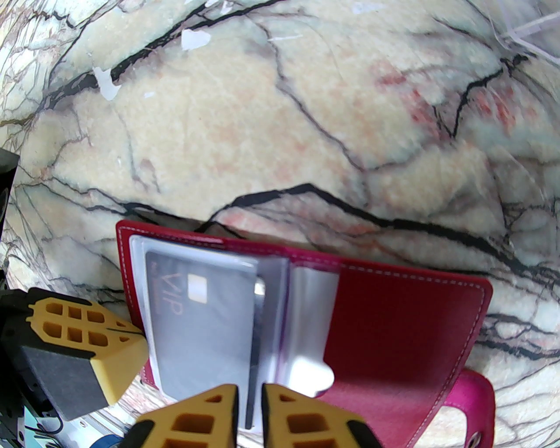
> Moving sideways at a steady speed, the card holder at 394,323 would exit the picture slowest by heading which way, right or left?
left
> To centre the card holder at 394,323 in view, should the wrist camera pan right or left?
right
